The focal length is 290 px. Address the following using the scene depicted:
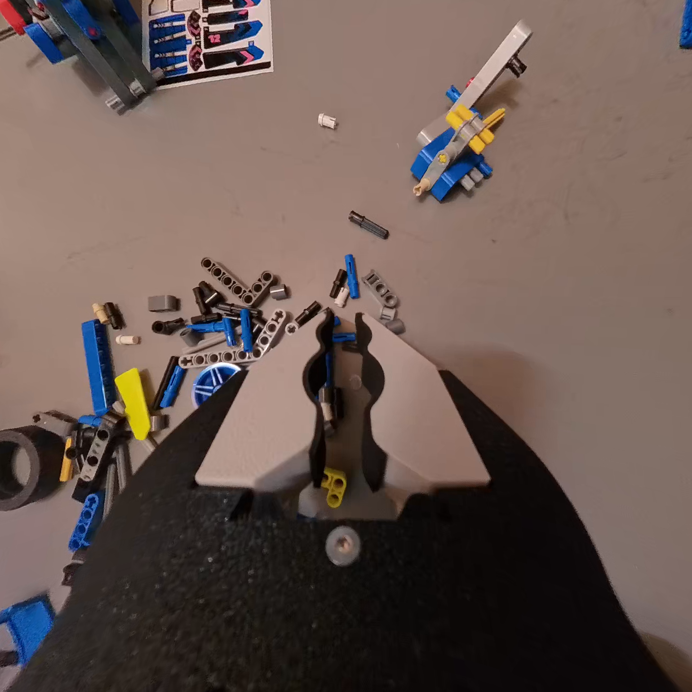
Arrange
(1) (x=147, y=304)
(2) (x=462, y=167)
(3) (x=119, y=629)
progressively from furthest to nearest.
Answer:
(1) (x=147, y=304) > (2) (x=462, y=167) > (3) (x=119, y=629)

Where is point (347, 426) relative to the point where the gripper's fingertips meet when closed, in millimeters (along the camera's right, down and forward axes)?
(1, 58, 3)

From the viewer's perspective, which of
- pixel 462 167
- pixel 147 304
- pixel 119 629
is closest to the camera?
pixel 119 629

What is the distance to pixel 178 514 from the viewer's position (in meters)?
0.058

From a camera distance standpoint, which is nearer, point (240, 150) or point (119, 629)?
point (119, 629)

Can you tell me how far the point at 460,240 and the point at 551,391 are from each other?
0.302ft

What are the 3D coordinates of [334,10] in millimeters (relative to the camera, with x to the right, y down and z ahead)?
(-7, -204, 177)

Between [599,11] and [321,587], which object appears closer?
[321,587]

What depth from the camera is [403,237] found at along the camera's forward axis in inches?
6.40

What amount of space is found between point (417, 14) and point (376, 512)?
0.936 feet

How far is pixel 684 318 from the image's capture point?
0.478ft

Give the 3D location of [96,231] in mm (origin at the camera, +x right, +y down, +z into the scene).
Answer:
(-154, -70, 179)

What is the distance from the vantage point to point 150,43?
18.5 centimetres

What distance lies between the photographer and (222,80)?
0.180m

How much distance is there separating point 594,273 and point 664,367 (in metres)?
0.057

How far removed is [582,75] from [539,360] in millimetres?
160

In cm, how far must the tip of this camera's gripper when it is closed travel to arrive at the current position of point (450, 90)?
13.4

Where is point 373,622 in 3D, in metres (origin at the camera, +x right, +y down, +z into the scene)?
(0.004, 0.040, 0.042)

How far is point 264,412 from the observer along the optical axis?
81mm

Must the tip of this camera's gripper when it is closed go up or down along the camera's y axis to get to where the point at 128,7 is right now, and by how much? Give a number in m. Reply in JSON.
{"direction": "up", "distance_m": 0.178}

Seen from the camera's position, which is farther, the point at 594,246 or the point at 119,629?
the point at 594,246

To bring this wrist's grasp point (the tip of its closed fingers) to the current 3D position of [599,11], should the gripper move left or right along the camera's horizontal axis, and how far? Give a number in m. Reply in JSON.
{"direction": "right", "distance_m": 0.142}

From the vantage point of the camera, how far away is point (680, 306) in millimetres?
147

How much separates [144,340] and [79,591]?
15.0 cm

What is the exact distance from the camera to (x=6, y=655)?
0.157m

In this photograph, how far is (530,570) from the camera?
47 mm

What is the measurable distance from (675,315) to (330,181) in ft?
0.636
